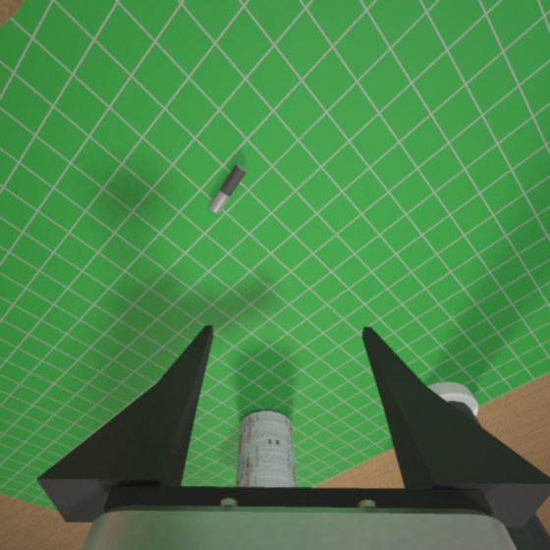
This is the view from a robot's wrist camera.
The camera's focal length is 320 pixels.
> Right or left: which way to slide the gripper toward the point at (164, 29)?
left
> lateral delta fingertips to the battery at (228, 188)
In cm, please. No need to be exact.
left: 5 centimeters
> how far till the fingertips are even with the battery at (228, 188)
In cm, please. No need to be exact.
approx. 15 centimeters
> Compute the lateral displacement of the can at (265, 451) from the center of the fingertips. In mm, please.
left: 18 millimeters
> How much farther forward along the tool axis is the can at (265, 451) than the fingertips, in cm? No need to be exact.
approx. 11 centimeters
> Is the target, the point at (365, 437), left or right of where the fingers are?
right
